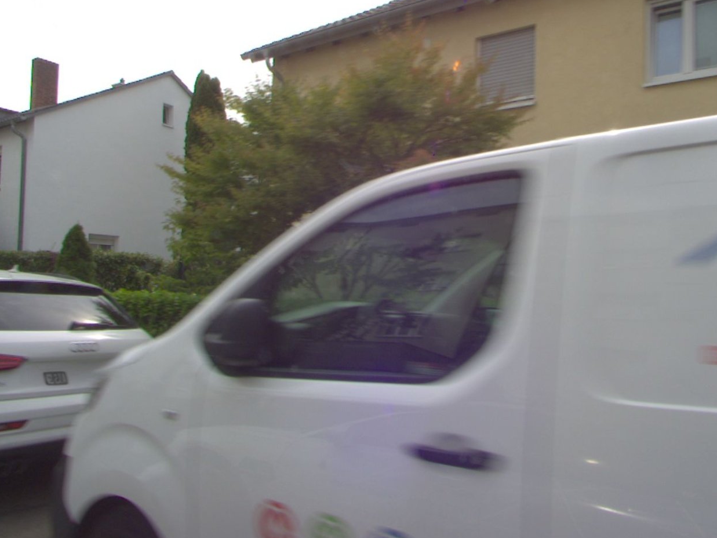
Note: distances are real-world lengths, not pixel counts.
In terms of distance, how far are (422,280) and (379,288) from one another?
6.2 inches

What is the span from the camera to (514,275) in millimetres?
1375

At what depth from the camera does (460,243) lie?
1.54 m

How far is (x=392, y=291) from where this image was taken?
65.2 inches

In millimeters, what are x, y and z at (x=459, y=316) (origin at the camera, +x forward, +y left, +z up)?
(3162, -576, -259)

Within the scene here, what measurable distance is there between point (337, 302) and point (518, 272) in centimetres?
71

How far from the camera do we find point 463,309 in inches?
126

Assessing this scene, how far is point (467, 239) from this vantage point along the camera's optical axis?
1.53m

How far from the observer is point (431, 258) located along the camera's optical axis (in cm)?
154

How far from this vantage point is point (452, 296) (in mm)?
3224

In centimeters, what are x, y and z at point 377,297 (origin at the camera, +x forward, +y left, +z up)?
(178, -7, -9)

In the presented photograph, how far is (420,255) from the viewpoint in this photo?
5.39ft

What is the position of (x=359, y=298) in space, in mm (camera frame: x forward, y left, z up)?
(1772, -10, -89)

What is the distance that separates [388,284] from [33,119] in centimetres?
1999

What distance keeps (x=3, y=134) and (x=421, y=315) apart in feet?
67.8

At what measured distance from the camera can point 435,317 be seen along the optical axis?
329 centimetres
